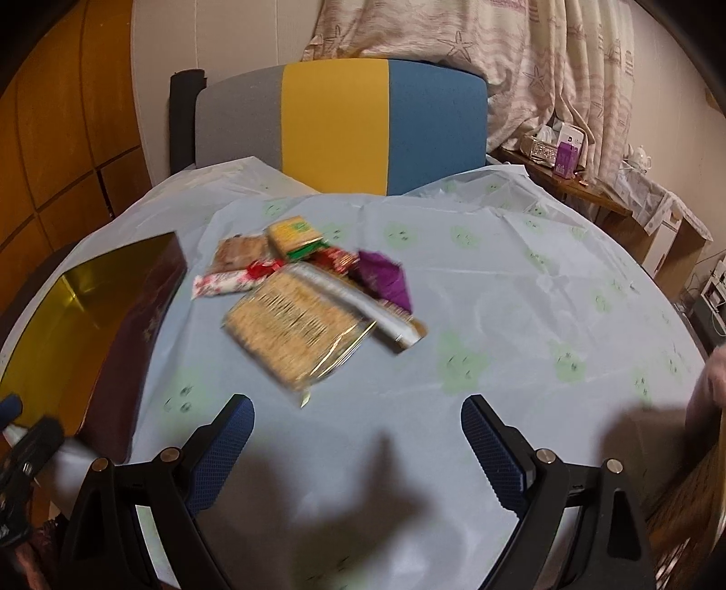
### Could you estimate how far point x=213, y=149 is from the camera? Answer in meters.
Approx. 0.827 m

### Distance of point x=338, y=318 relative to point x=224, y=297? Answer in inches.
Approx. 5.5 in

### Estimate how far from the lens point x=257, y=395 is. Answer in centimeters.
Approx. 19.9 cm

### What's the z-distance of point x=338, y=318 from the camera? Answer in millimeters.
Approx. 218 mm

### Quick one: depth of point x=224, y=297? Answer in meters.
Approx. 0.273 m

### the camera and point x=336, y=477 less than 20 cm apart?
Yes

